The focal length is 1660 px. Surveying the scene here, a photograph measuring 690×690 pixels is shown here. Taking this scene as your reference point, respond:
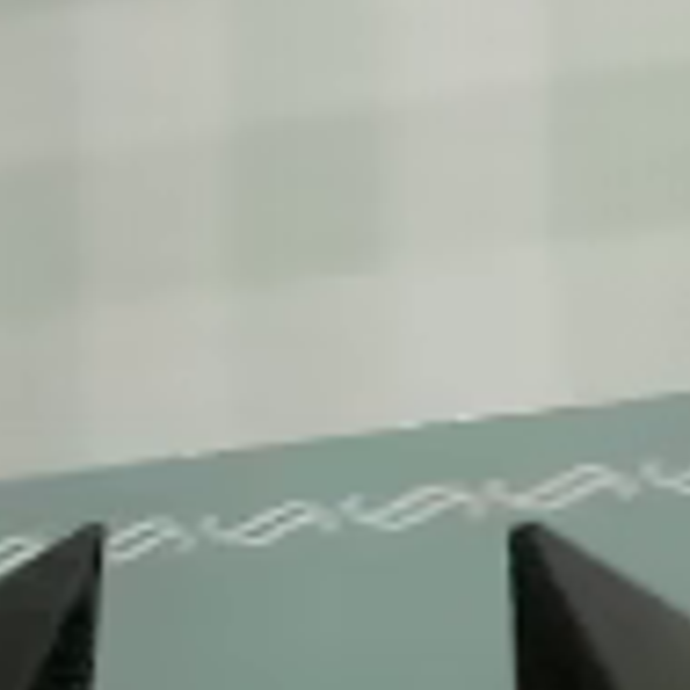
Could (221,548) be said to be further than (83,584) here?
Yes

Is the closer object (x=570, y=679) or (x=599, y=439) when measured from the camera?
(x=570, y=679)

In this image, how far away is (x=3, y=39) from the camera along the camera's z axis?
44.6 cm

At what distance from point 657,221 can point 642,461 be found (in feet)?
0.192

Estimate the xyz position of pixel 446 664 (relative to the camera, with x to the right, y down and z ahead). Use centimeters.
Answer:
(2.4, 7.6, 40.5)

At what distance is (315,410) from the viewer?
0.419 meters

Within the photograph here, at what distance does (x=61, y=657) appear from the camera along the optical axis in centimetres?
16.8

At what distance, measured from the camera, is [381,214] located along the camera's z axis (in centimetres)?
42.2

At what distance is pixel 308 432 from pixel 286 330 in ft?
0.087

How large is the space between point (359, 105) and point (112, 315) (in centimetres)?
8.4

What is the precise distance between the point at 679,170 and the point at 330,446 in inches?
4.31

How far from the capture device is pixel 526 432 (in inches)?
16.09

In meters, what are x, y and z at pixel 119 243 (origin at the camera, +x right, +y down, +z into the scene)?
(-0.059, -0.027, 0.434)

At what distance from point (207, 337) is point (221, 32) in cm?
8.1

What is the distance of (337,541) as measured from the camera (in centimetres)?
41.4

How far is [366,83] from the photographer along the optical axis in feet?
1.397

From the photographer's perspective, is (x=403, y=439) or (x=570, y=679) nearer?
(x=570, y=679)

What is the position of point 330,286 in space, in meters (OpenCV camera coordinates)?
(-0.004, -0.015, 0.422)

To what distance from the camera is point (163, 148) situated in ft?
1.426

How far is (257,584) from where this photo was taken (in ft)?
1.367

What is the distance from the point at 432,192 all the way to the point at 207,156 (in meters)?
0.060
